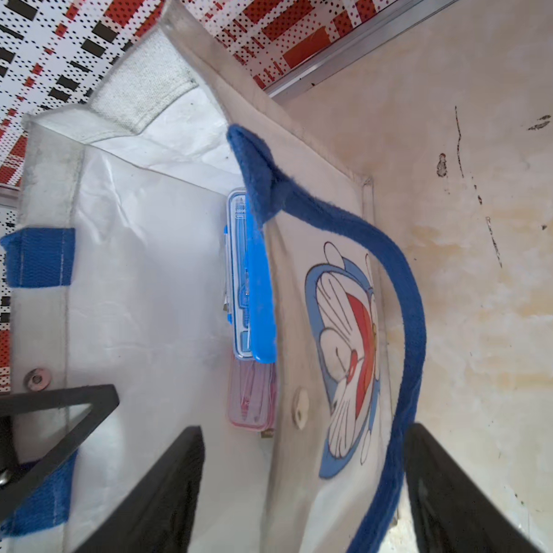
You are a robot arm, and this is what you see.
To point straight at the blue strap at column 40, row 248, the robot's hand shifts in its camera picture up.
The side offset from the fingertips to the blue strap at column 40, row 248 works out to 6.7 inches to the left.
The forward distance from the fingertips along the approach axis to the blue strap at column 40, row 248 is 5.0 inches.
